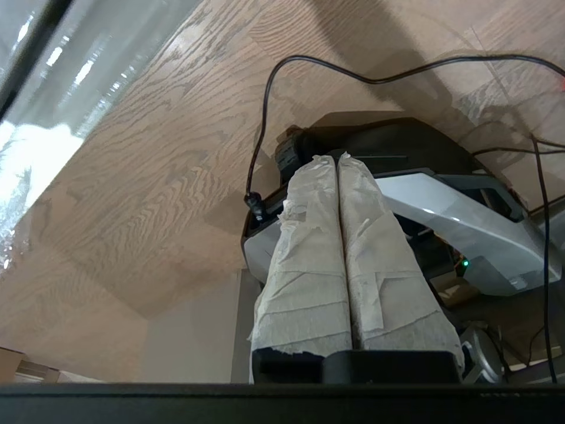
How far is pixel (63, 251) from where the picture was taken? (in mm)
Answer: approximately 400 millimeters
How far is pixel (107, 355) from where the picture was taken? (in mm)
Answer: approximately 537 millimeters
How far is pixel (38, 296) from where the picture was taken? (in mm)
Answer: approximately 449 millimeters
